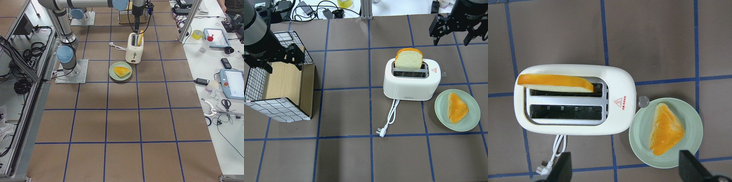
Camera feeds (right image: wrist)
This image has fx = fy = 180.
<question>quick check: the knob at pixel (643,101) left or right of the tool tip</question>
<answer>Right</answer>
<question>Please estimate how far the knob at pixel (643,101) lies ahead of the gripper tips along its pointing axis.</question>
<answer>7.1 in</answer>
